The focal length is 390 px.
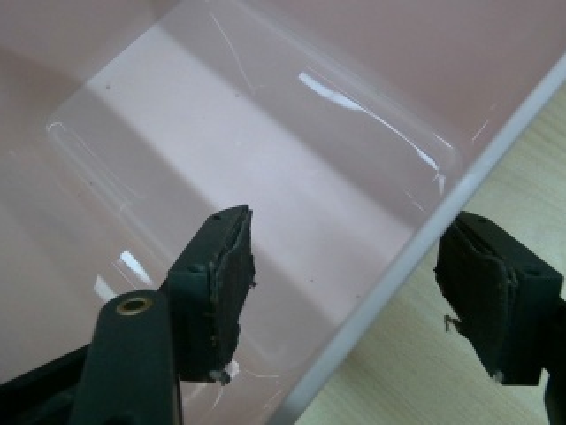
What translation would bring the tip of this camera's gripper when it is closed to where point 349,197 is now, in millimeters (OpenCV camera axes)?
(17, -14, 81)

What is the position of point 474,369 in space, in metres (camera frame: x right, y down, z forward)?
(0.083, 0.068, 0.159)

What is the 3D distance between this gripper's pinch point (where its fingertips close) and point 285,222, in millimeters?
85

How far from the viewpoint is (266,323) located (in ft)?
0.59

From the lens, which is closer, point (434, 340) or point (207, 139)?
point (434, 340)

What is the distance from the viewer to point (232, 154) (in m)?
0.21

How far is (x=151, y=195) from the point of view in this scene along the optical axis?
213mm

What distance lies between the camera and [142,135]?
0.740 feet

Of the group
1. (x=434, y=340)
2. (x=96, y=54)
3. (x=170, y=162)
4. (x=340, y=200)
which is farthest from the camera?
(x=96, y=54)

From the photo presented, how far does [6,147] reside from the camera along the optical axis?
0.24 meters

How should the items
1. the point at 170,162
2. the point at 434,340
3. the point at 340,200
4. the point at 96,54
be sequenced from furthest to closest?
the point at 96,54 → the point at 170,162 → the point at 340,200 → the point at 434,340

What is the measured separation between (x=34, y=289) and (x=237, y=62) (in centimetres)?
16.6

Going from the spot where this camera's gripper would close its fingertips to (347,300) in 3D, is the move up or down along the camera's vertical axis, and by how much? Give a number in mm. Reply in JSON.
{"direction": "down", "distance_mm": 34}

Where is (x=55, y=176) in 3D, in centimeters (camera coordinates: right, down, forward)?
(-12.9, -2.1, 22.8)

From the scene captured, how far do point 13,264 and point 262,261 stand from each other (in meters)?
0.14

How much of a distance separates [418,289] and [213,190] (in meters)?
0.12

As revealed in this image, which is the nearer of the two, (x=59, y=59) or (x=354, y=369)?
(x=354, y=369)

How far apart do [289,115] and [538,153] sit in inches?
5.14

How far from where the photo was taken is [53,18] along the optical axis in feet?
0.69

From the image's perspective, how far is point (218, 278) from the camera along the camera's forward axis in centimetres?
7.4

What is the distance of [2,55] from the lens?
20.8 cm

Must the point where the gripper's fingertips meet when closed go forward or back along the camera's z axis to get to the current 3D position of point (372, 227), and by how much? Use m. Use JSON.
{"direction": "forward", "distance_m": 0.075}

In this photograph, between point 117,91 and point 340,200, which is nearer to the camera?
point 340,200

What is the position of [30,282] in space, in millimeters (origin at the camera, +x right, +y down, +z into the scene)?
(-131, 37, 210)

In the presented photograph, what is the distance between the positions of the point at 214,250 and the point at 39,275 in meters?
0.17

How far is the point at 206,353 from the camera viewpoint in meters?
0.07

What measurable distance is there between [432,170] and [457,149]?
0.02 m
